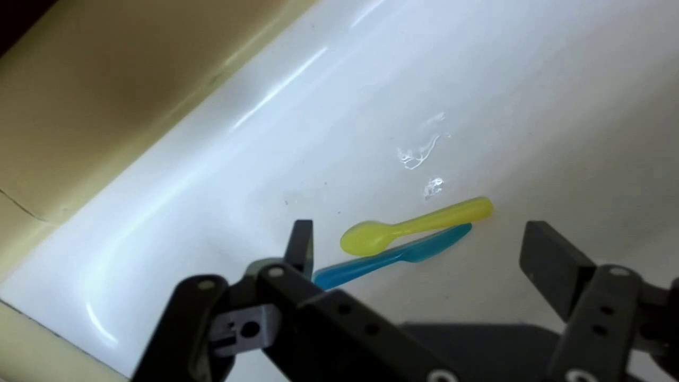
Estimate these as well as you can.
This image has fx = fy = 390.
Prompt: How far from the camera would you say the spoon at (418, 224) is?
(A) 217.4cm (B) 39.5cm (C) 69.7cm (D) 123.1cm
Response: (B)

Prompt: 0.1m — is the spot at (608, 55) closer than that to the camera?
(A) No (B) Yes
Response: (A)

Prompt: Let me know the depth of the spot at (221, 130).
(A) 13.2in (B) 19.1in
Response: (A)

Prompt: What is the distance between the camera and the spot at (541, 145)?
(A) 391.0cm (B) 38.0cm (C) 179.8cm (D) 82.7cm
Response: (B)

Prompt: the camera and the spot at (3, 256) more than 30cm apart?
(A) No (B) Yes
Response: (A)

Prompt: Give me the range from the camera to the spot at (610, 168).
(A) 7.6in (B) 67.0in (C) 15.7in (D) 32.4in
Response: (C)

